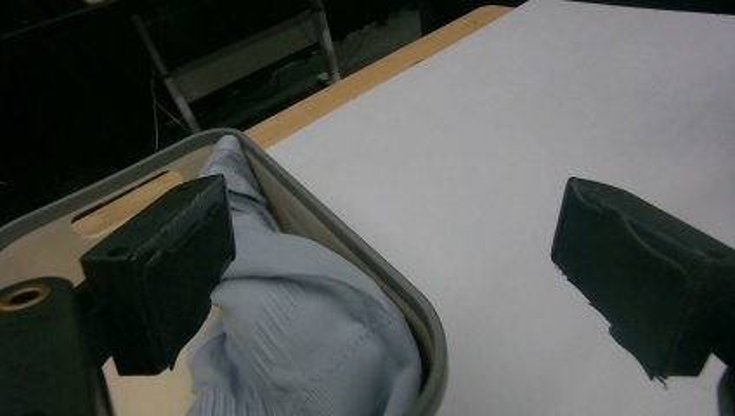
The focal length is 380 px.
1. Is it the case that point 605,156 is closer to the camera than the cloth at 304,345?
Nope.
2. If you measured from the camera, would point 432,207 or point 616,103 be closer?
point 432,207
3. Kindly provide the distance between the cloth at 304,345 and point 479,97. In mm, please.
365
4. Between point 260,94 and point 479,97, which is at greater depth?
point 260,94
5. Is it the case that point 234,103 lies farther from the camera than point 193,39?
Yep.
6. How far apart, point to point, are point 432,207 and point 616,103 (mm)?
237
